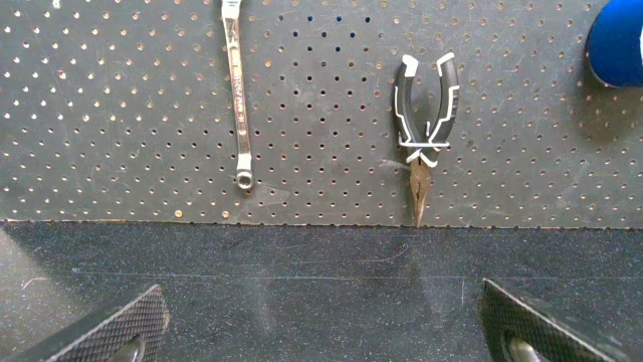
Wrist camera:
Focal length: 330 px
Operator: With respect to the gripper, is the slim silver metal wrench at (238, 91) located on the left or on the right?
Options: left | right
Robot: left
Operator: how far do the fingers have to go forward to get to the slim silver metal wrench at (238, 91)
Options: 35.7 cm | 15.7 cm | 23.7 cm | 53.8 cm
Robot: 23.7 cm
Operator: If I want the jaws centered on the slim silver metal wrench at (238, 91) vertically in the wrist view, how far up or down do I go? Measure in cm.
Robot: Up by 1.4 cm
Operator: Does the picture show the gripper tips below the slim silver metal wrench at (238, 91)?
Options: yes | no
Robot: yes
